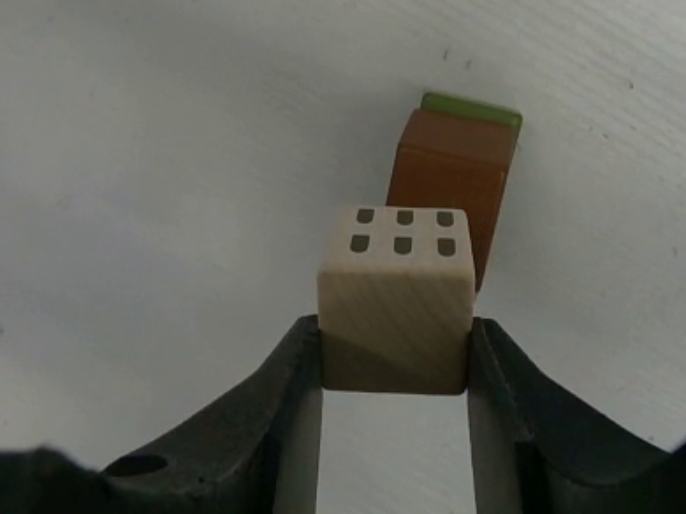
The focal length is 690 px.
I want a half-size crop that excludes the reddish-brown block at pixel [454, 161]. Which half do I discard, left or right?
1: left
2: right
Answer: 2
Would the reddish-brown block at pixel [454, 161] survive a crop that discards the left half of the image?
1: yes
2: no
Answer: 1
